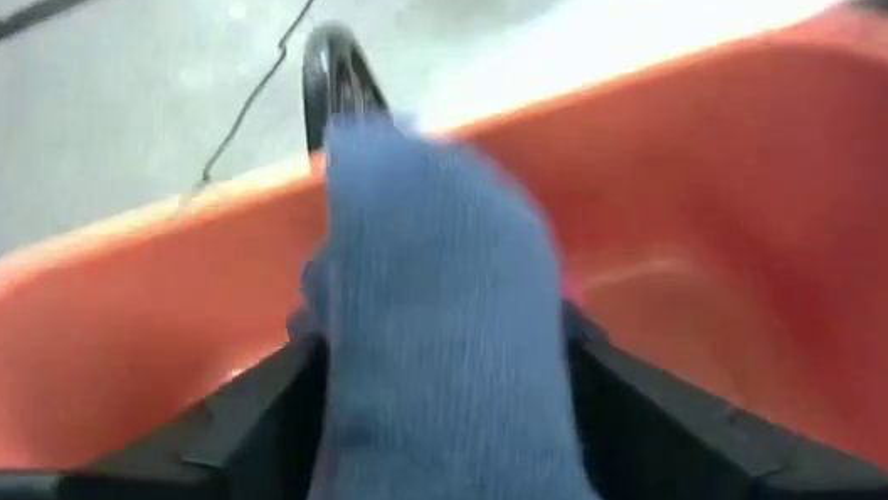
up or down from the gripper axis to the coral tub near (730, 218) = up
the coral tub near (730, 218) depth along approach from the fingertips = 3.0cm
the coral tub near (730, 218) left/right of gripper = right
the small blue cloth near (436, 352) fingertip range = 3.1cm
